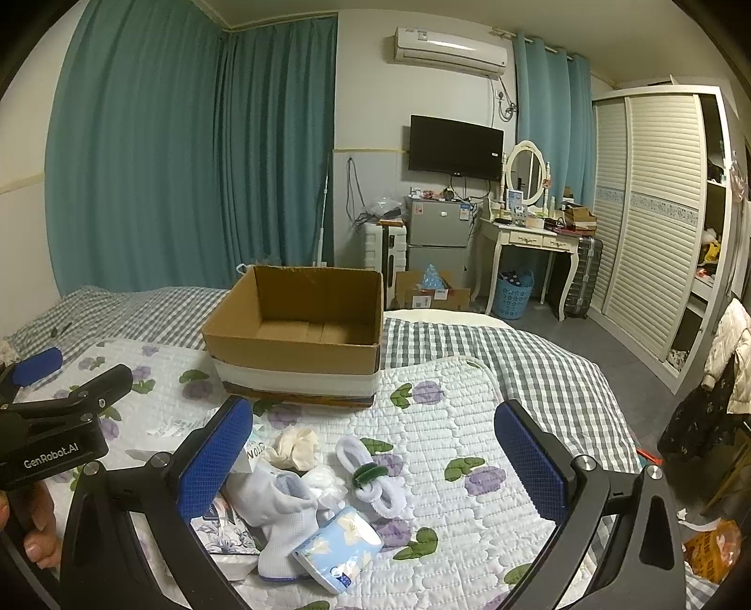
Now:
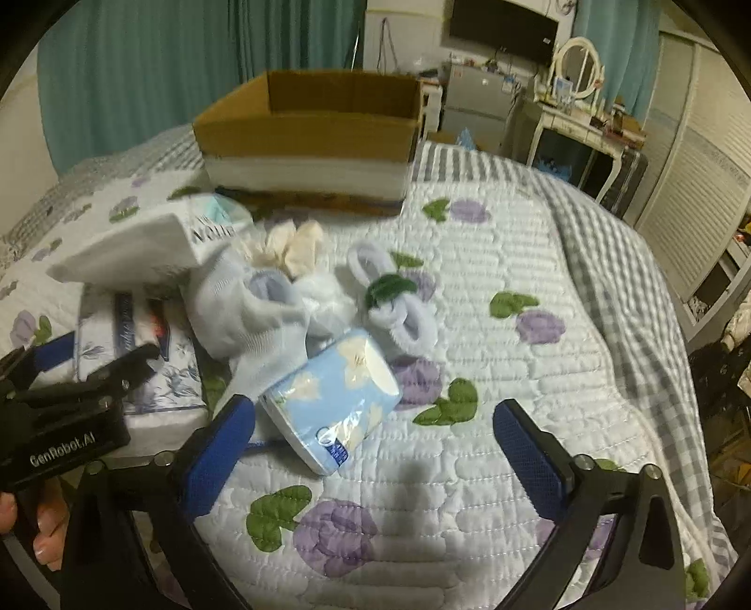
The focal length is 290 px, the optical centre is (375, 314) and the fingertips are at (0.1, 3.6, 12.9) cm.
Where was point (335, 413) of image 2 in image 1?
[341, 559]
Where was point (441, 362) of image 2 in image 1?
[410, 519]
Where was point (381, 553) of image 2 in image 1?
out of view
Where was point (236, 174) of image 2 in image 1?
[240, 376]
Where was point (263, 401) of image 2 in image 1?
[295, 555]
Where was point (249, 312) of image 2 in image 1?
[280, 503]
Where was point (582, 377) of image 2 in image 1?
[519, 509]
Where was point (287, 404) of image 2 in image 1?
[312, 556]
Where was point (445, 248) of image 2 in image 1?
[409, 430]
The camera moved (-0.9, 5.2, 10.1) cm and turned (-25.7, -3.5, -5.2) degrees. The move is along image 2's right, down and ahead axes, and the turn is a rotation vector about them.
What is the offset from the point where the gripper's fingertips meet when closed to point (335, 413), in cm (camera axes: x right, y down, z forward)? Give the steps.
In image 1: (341, 559)
Lens distortion: too large to triangulate
Estimated depth ≈ 14.0 cm
Right of the camera ≈ -2.0 cm
Down from the camera ≈ 5.0 cm
From the fingertips = (right, down, depth) - fingertips = (-2.0, 5.0, 14.0) - (0.1, 3.6, 12.9) = (-2.1, 1.4, 1.1) cm
Between the fingers? maybe
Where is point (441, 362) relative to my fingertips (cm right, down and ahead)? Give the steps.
In image 1: (410, 519)
Lens distortion: significant, but it mostly cancels in the depth
With the camera's turn undone = (410, 519) rotated by (25.7, 3.5, 5.2) degrees = (410, 366)
Disparity in x = 410 - 441 = -31 px
Pixels from centre = 410 - 375 = 35 px
Depth = (focal length × move right - pixels from centre × move ahead) / disparity = (290 × (-0.9) - 35 × 10.1) / (-31) = (-261 - 353.5) / (-31) = -614.5 / (-31) = 19.8 cm
Right of the camera ≈ 4.6 cm
Down from the camera ≈ 3.4 cm
From the fingertips = (right, down, depth) - fingertips = (4.6, 3.4, 19.8) - (0.1, 3.6, 12.9) = (4.5, -0.2, 6.9) cm
Between the fingers? no
